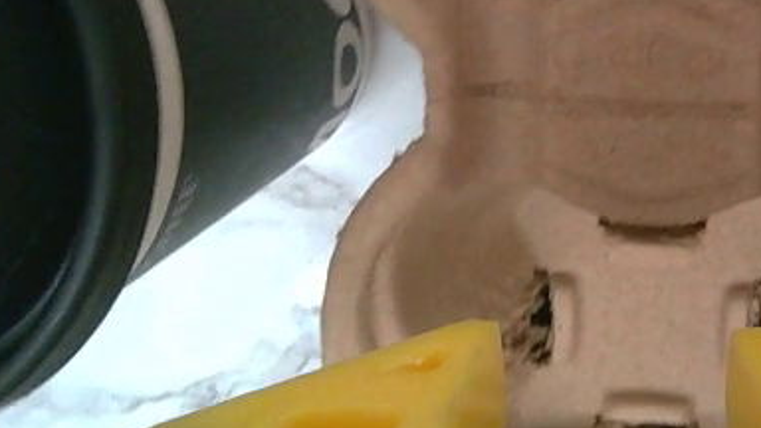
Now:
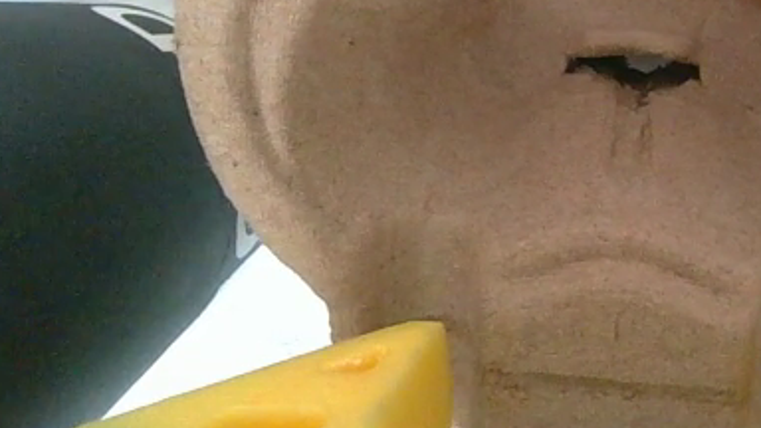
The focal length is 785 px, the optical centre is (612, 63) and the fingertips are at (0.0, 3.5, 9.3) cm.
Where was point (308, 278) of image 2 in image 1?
[405, 26]
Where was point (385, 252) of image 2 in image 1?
[464, 20]
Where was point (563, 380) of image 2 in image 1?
[607, 102]
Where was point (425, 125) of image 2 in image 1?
out of view
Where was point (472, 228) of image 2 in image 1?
out of view
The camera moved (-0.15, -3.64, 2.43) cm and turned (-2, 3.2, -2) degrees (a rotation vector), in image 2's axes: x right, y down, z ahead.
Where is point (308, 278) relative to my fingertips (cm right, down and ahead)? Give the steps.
Same point in image 1: (405, 26)
Lens distortion: small
With the camera's turn undone = (405, 26) rotated by (2, -3.2, 2) degrees = (359, -10)
Parallax in y = -10 - 278 = -288 px
Pixels from centre = -10 - 63 = -73 px
Depth = (focal length · move down - pixels from centre · move ahead) / parallax = (785 · (-3.64) - (-73) · 2.43) / (-288) = (-2857.4 - (-177.39)) / (-288) = -2680.01 / (-288) = 9.3 cm
Right of the camera = (x - centre x) · depth / focal length = (308 - 612) · 9.3 / 785 = -3.6 cm
Down from the camera = (y - centre y) · depth / focal length = (278 - 63) · 9.3 / 785 = 2.5 cm
Offset = (right, down, depth) - fingertips = (-3.6, 2.5, 9.3) - (0.0, 3.5, 9.3) = (-3.6, -1.0, 0.0) cm
If I closed now, would that point be between the fingertips? maybe
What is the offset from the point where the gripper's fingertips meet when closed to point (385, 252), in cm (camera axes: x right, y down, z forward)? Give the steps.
Same point in image 1: (464, 20)
Lens distortion: small
With the camera's turn undone = (464, 20) rotated by (2, -3.2, 2) degrees = (420, -14)
Parallax in y = -14 - 252 = -266 px
Pixels from centre = -14 - 63 = -77 px
Depth = (focal length · move down - pixels from centre · move ahead) / parallax = (785 · (-3.64) - (-77) · 2.43) / (-266) = (-2857.4 - (-187.11)) / (-266) = -2670.29 / (-266) = 10.0 cm
Right of the camera = (x - centre x) · depth / focal length = (385 - 612) · 10.0 / 785 = -2.9 cm
Down from the camera = (y - centre y) · depth / focal length = (252 - 63) · 10.0 / 785 = 2.4 cm
Offset = (right, down, depth) - fingertips = (-2.9, 2.4, 10.0) - (0.0, 3.5, 9.3) = (-2.9, -1.1, 0.7) cm
If I closed now, would that point be between the fingertips? maybe
